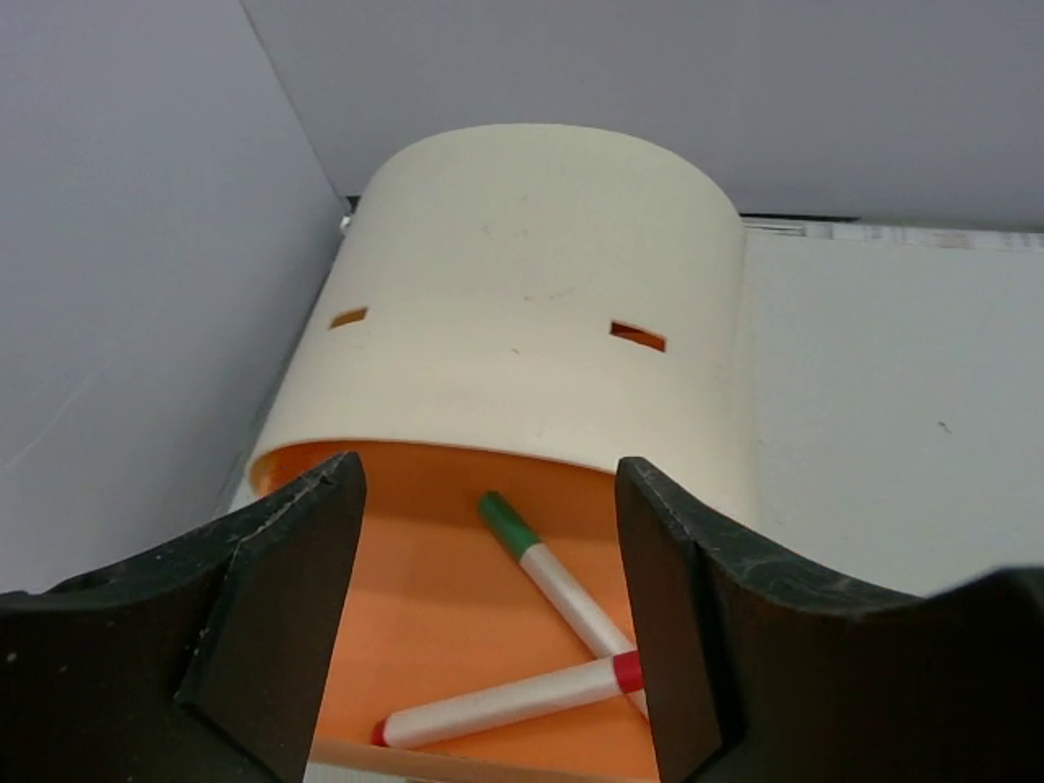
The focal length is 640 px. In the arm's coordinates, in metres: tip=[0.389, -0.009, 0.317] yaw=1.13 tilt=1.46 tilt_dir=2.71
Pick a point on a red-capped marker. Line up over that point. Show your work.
Red-capped marker: at (508, 703)
Spot straight below the gripper: (531, 606)
Gap right in the picture ≈ -0.007 m
Gap up in the picture ≈ -0.037 m
Picture right, in the arm's axes = (cos(yaw), sin(yaw)) = (cos(1.13), sin(1.13)) = (0.427, 0.904)
Picture up, in the arm's axes = (-sin(yaw), cos(yaw)) = (-0.904, 0.427)
Move = gap right * picture right + gap up * picture up = -0.007 * (0.427, 0.904) + (-0.037) * (-0.904, 0.427) = (0.030, -0.022) m
Goal = tip + move = (0.389, -0.009) + (0.030, -0.022) = (0.419, -0.031) m
Length of the move = sqrt(0.030^2 + (-0.022)^2) = 0.037 m
Lined up before moving (within 0.02 m)? 0.037 >= 0.02, so no
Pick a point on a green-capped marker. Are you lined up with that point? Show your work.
Green-capped marker: at (547, 571)
Spot straight below the gripper: (531, 606)
Gap right in the picture ≈ 0.007 m
Gap up in the picture ≈ 0.010 m
Picture right, in the arm's axes = (cos(yaw), sin(yaw)) = (cos(1.13), sin(1.13)) = (0.427, 0.904)
Picture up, in the arm's axes = (-sin(yaw), cos(yaw)) = (-0.904, 0.427)
Move = gap right * picture right + gap up * picture up = 0.007 * (0.427, 0.904) + 0.010 * (-0.904, 0.427) = (-0.006, 0.011) m
Goal = tip + move = (0.389, -0.009) + (-0.006, 0.011) = (0.383, 0.002) m
Length of the move = sqrt((-0.006)^2 + 0.011^2) = 0.013 m
Lined up (within 0.02 m)? 0.013 < 0.02, so yes
